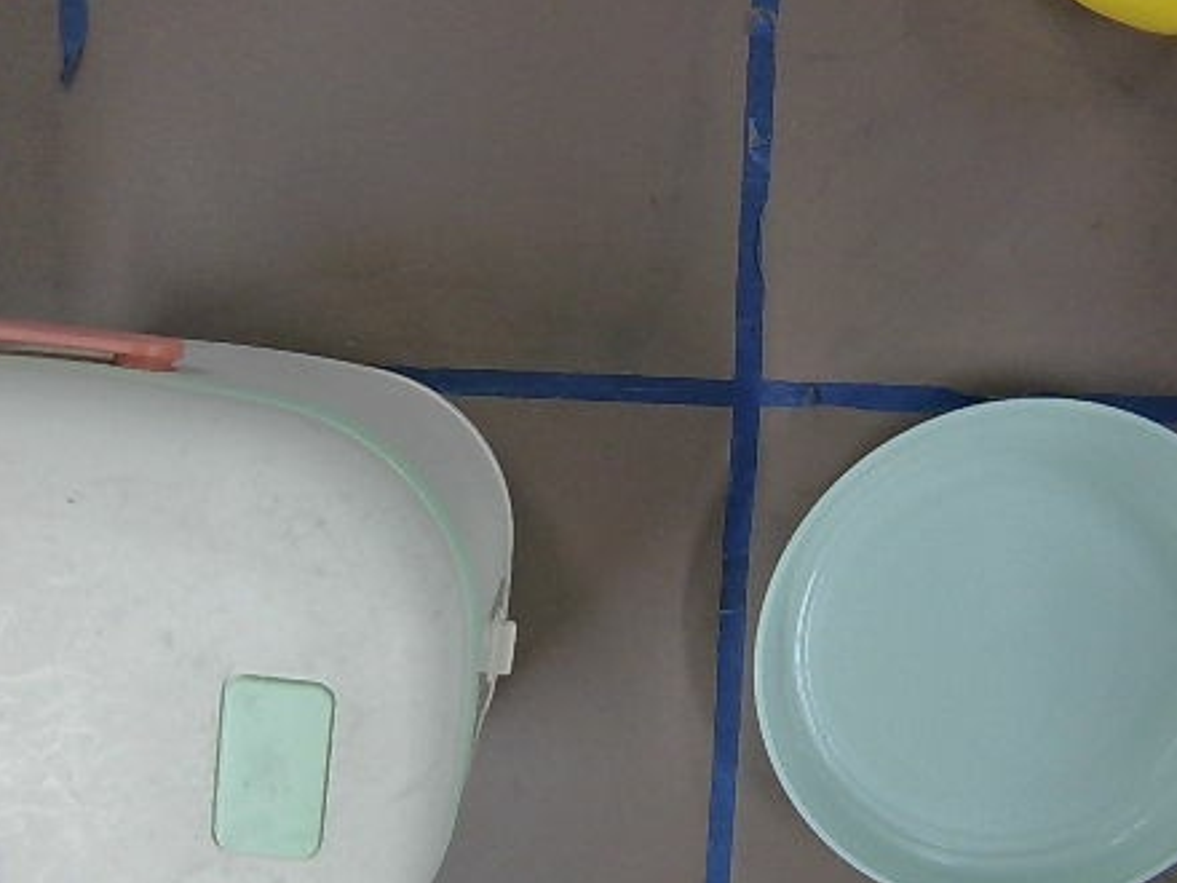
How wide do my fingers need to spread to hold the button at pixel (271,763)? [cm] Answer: roughly 2.7 cm
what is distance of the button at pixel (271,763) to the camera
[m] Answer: roughly 0.299 m
